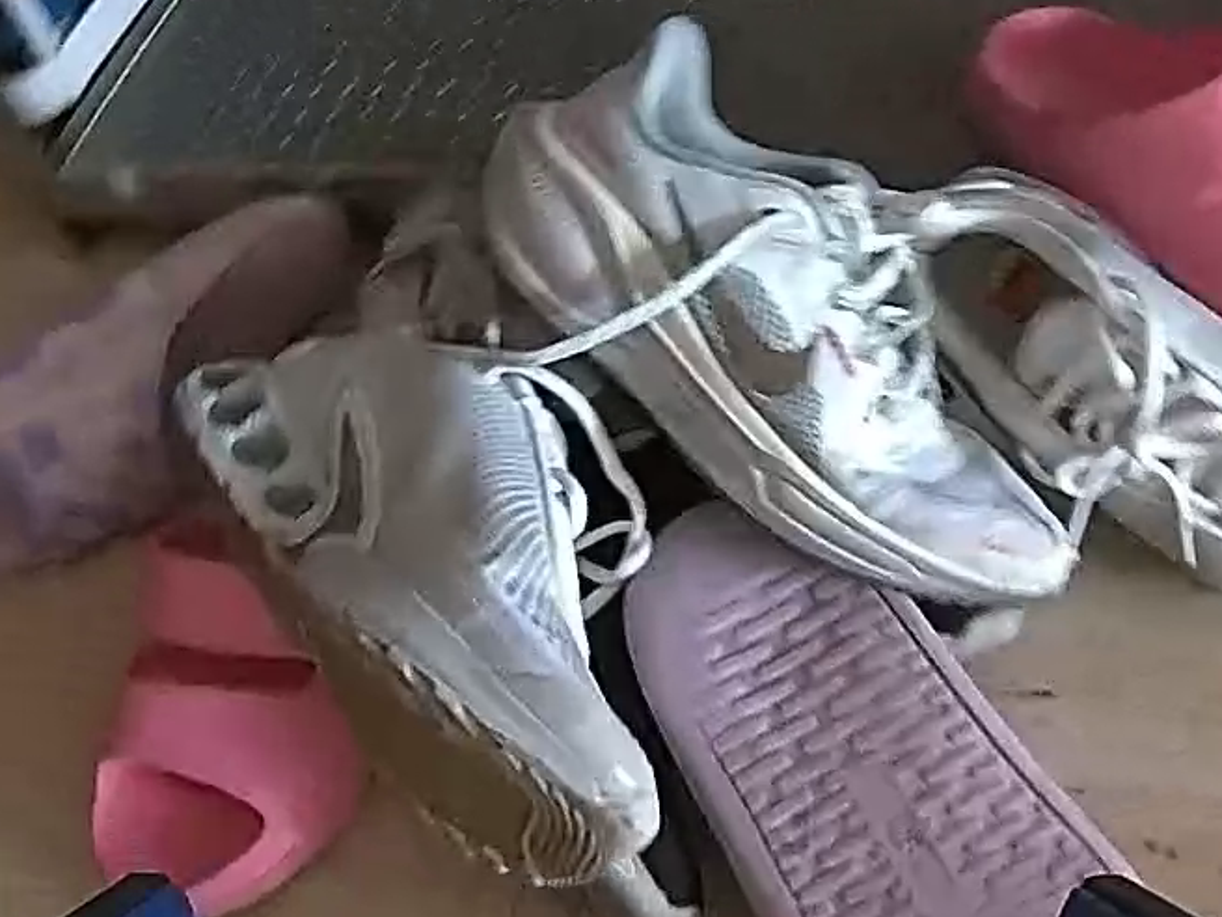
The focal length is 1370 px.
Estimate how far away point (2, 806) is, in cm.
56.8
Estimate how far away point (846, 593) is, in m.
0.441
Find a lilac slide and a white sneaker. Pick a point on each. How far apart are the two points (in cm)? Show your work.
Lilac slide: pixel (896, 843), depth ~ 40.9 cm
White sneaker: pixel (751, 295), depth ~ 41.8 cm
Offset across the image ~ 17.4 cm
Depth offset = 41.8 - 40.9 = 0.9 cm
Distance = sqrt(offset across the image**2 + depth offset**2) = sqrt(17.4**2 + 0.9**2) = 17.4 cm
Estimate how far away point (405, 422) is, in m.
0.423
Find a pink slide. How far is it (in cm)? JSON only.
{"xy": [1206, 144], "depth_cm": 48.7}
